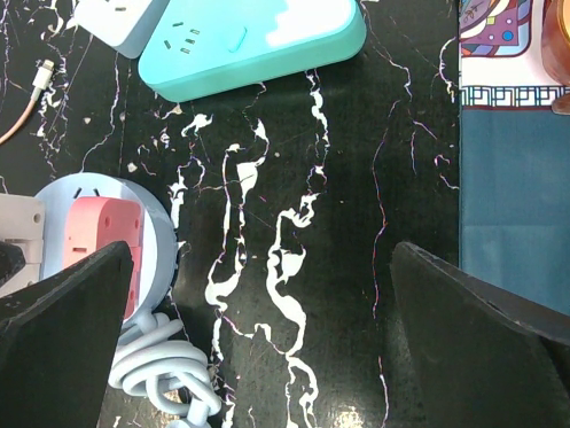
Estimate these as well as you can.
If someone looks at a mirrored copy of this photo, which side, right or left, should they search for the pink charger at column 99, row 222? right
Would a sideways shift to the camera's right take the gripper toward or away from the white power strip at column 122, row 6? away from
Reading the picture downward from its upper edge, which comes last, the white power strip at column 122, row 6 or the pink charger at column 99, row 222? the pink charger
